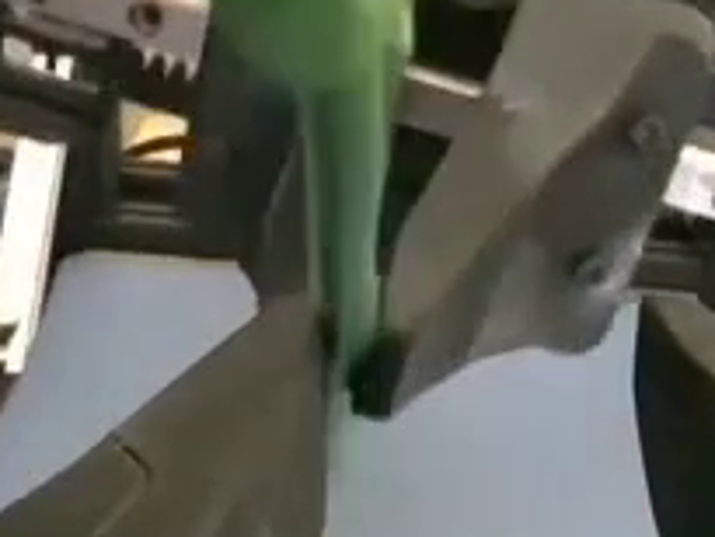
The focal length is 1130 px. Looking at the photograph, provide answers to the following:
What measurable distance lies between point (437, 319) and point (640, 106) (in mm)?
55

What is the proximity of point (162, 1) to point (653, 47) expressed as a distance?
3.18 inches

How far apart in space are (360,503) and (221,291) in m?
0.163

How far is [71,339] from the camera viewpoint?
0.532 metres

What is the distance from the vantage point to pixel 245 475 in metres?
0.072

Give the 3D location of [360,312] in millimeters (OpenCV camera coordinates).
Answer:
(0, 4, 115)

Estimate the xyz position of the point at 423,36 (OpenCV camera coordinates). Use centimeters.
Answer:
(1.1, -3.9, 18.5)

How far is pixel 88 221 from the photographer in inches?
23.37

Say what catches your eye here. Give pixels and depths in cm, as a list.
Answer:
- stem (350, 238): 10.9 cm

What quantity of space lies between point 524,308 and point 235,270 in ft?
1.452

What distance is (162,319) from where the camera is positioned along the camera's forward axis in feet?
1.808

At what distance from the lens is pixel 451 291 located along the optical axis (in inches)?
4.89

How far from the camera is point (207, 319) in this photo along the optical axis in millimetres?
554

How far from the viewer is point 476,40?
7.31 inches

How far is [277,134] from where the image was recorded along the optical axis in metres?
0.173
